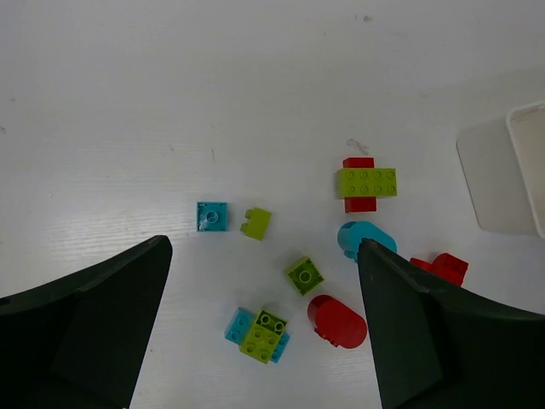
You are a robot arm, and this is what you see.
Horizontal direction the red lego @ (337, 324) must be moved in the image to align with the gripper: left.
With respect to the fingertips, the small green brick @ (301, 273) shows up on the right side of the frame.
